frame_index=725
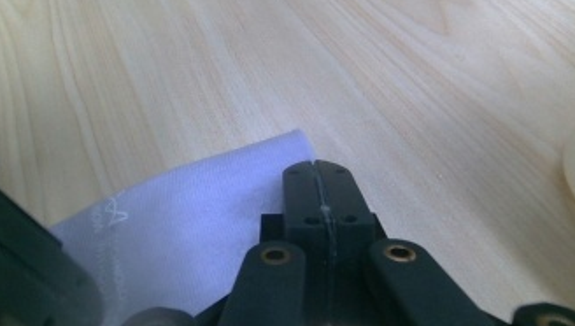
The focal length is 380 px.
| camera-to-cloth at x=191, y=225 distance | 90 millimeters |
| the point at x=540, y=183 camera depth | 126 millimeters |
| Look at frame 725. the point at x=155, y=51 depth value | 179 millimeters |
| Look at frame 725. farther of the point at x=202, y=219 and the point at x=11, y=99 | the point at x=11, y=99 |
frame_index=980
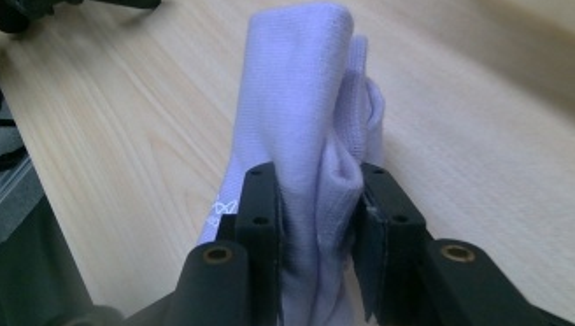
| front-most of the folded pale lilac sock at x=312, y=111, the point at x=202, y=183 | the folded pale lilac sock at x=312, y=111 |
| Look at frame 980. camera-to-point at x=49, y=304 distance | 291 millimeters |
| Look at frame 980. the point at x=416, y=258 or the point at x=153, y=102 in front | the point at x=416, y=258 |
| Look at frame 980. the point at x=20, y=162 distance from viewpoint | 1370 millimeters |
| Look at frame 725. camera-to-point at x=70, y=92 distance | 170 millimeters |
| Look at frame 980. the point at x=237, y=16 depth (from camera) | 204 millimeters |
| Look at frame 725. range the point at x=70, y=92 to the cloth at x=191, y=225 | 120 millimeters |
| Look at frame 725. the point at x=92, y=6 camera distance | 203 millimeters |
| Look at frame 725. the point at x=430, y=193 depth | 128 millimeters |
